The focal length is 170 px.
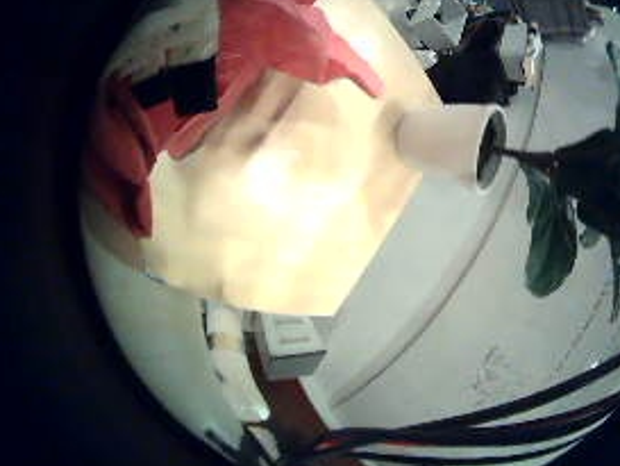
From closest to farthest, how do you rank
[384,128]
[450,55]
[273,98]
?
1. [273,98]
2. [384,128]
3. [450,55]

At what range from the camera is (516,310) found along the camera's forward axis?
318 mm

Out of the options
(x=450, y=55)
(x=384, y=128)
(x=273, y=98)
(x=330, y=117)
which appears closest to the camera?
(x=273, y=98)

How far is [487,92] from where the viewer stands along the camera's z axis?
37.5 centimetres

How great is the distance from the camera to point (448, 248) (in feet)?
2.08

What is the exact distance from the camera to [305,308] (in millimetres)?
533

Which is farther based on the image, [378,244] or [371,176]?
[378,244]

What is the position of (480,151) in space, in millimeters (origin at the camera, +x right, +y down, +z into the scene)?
(362, -170, 213)

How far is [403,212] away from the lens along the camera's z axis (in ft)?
2.97

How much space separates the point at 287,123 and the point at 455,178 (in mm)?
327

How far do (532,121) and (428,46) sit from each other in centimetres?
85.5

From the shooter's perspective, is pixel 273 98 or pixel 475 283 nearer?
pixel 273 98

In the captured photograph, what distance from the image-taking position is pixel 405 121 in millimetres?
279

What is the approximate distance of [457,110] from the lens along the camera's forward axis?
165mm

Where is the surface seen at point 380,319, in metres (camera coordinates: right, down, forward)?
(0.357, 0.520, 0.914)

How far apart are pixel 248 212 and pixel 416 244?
0.81 m

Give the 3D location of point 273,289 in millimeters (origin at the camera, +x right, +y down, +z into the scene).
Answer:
(-98, 144, 461)

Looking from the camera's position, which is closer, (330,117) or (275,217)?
(330,117)

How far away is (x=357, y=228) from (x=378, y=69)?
0.38 m

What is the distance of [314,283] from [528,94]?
1520 mm

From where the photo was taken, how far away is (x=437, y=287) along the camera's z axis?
65.8cm

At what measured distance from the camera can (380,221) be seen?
17.34 inches

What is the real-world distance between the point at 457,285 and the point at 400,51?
2.964 ft
